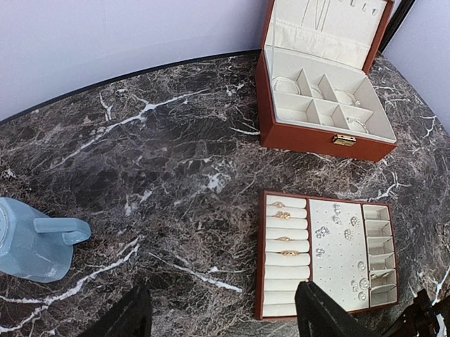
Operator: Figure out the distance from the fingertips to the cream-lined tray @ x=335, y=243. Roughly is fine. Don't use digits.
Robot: Nine inches.
